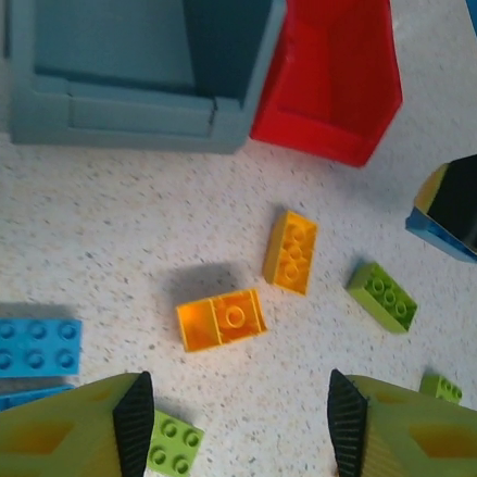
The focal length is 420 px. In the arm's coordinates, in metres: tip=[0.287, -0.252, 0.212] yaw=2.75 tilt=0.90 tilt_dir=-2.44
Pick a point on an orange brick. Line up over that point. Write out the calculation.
Orange brick: pixel (220, 319)
Going straight down, the gripper lands at: (77, 377)
Gap right in the picture: about 0.078 m
Gap up in the picture: about 0.037 m
Picture right, in the arm's axes = (cos(yaw), sin(yaw)) = (cos(2.75), sin(2.75)) = (-0.924, 0.382)
Picture up, in the arm's axes = (-sin(yaw), cos(yaw)) = (-0.382, -0.924)
Move = gap right * picture right + gap up * picture up = 0.078 * (-0.924, 0.382) + 0.037 * (-0.382, -0.924) = (-0.086, -0.004) m
Goal = tip + move = (0.287, -0.252) + (-0.086, -0.004) = (0.201, -0.256) m
Distance to move = sqrt((-0.086)^2 + (-0.004)^2) = 0.086 m
Lined up before the move (within 0.02 m)? 0.086 >= 0.02, so no
